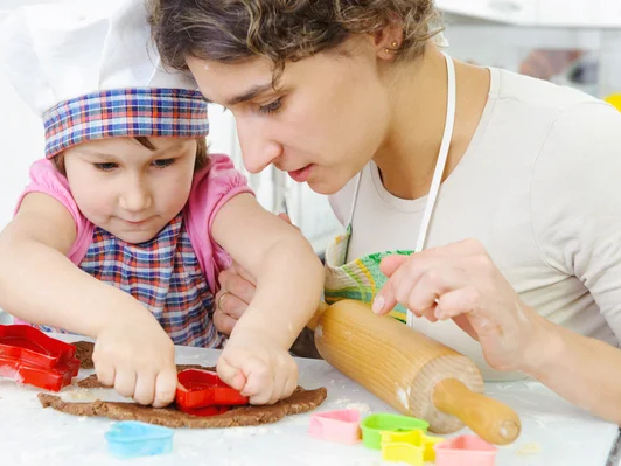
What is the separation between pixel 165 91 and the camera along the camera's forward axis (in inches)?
43.9

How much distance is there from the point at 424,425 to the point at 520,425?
0.09 metres

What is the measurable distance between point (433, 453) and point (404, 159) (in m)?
0.47

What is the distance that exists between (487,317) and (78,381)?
0.43 meters

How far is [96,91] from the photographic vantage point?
110 centimetres

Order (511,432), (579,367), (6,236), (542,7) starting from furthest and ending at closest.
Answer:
(542,7)
(6,236)
(579,367)
(511,432)

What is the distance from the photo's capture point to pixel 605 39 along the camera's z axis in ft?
14.1

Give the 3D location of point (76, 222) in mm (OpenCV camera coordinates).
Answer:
(-304, -14, 1198)

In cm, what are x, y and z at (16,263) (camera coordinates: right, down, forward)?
(-33, 3, 102)

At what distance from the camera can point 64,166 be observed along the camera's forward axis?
1194 millimetres

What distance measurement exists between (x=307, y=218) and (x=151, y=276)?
1.48m

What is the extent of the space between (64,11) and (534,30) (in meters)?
3.54

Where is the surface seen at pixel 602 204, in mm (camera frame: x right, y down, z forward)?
(307, -29, 975)

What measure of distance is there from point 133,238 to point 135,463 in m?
0.53

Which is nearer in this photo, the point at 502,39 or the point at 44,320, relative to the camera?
the point at 44,320

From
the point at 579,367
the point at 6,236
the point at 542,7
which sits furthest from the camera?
the point at 542,7

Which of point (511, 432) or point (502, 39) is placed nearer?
point (511, 432)

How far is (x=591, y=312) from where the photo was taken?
1.09 m

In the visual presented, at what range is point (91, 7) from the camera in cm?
110

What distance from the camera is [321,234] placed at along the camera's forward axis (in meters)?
2.86

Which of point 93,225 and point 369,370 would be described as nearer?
point 369,370

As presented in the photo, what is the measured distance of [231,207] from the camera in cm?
123

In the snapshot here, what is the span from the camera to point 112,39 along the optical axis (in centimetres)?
107
